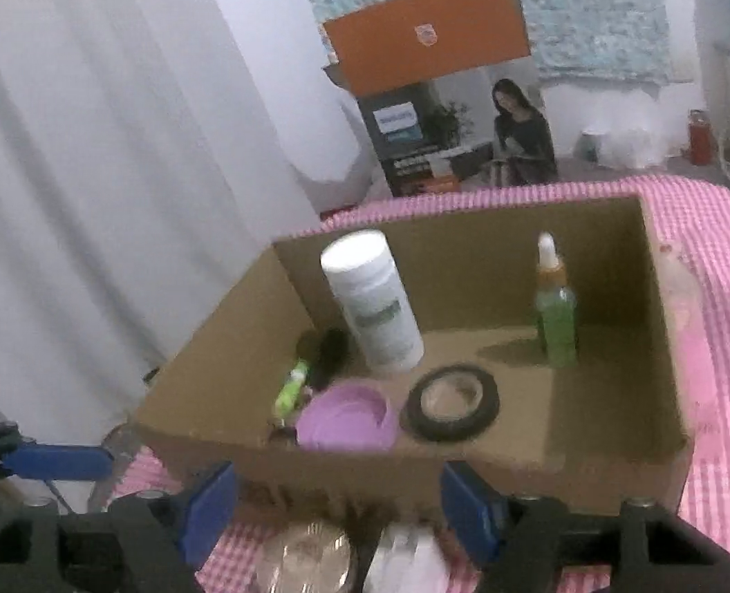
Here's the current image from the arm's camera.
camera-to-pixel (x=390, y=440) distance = 1.2 feet
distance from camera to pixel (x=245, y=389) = 1.3 feet
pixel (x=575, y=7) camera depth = 4.5 feet
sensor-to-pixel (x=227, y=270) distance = 5.1 feet
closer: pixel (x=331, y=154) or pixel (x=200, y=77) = pixel (x=200, y=77)
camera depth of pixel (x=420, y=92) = 3.6 feet
